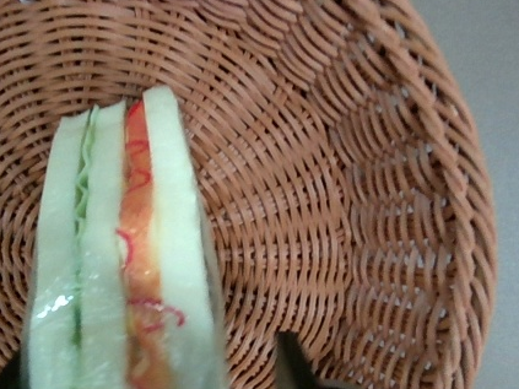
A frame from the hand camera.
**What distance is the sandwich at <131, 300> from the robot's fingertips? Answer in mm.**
roughly 45 mm

